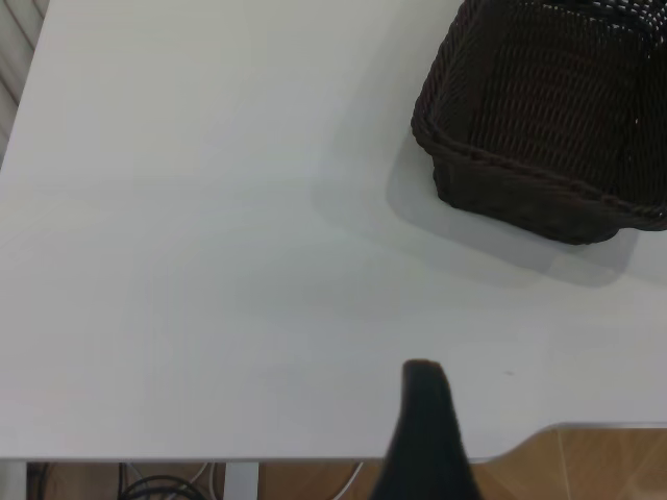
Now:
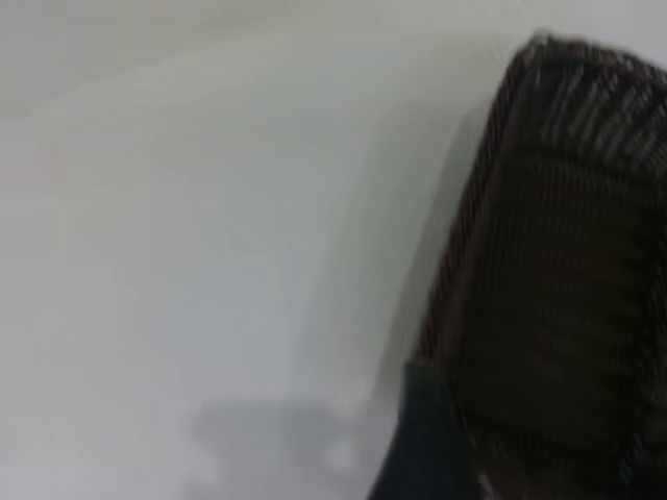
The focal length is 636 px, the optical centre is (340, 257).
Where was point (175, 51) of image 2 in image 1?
out of view
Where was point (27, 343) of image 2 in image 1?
[109, 128]
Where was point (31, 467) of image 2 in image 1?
[104, 214]
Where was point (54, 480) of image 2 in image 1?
[123, 225]
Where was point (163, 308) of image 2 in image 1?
[221, 110]
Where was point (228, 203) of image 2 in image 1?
[279, 41]
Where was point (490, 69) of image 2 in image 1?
out of view
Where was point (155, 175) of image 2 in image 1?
[221, 20]
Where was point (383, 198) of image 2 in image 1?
[409, 41]
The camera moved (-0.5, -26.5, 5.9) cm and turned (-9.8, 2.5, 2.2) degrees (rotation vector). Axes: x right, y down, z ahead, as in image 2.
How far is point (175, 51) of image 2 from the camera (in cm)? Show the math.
Same point in image 1: out of view, so can't triangulate
Depth by eye ≈ 55.0 cm
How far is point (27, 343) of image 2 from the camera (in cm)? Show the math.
Same point in image 1: (109, 128)
Lens distortion: small
Without the rotation = (109, 128) rotated by (9.8, -2.5, -2.2) degrees = (57, 16)
Shift in y = 16 - 343 = -327 px
Pixels from centre = 16 - 257 = -241 px
Depth = (focal length * move down - pixels from centre * move ahead) / shift = (636 * (-26.5) - (-241) * 5.9) / (-327) = (-16854 - (-1421.9)) / (-327) = -15432.1 / (-327) = 47.2 cm
